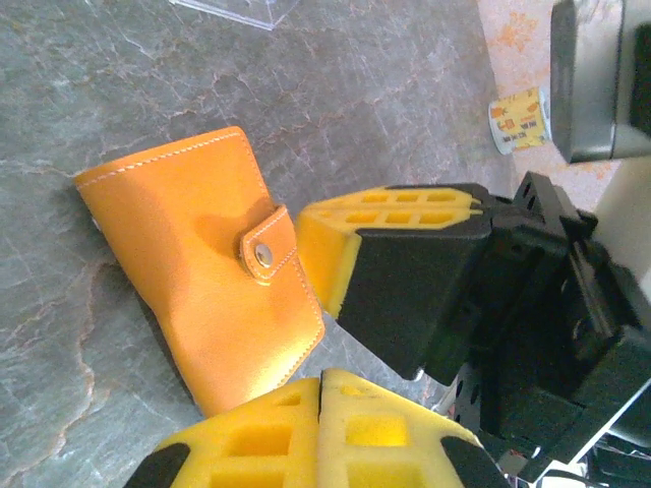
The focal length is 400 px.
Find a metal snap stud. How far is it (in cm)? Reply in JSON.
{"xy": [262, 253], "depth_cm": 16.0}
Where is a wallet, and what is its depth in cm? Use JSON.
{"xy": [193, 226], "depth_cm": 14.1}
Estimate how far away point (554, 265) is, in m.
0.109
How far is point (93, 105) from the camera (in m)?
0.144
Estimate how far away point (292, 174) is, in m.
0.219
